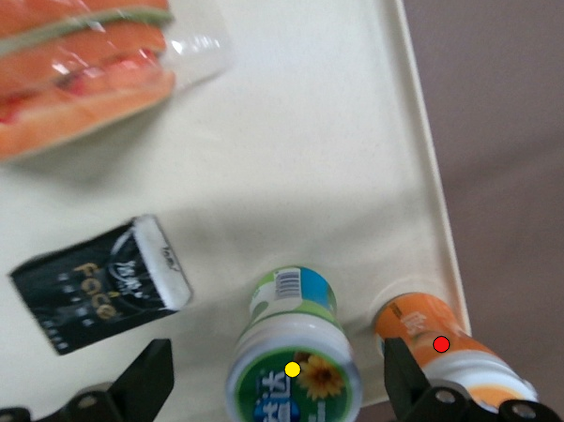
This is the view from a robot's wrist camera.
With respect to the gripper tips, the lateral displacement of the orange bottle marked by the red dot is 7.5 centimeters right.
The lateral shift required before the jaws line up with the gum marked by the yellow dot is 0.5 centimeters right.
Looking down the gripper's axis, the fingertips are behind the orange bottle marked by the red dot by 1.7 centimeters.
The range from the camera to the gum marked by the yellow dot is 13.9 centimeters.
